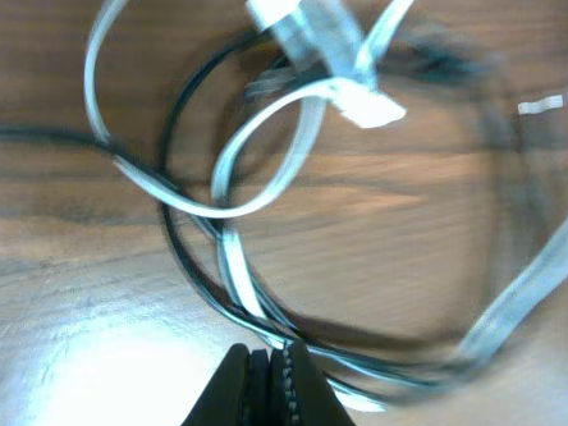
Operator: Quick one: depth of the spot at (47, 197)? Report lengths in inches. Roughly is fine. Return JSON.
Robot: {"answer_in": 6}
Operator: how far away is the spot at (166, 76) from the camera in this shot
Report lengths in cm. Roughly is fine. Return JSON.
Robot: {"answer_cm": 16}
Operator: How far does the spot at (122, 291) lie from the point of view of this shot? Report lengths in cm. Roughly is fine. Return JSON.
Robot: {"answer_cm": 16}
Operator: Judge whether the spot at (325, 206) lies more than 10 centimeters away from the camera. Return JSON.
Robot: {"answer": true}
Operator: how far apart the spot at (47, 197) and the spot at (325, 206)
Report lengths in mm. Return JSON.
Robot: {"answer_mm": 114}
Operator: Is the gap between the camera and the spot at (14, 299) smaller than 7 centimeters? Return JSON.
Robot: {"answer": false}
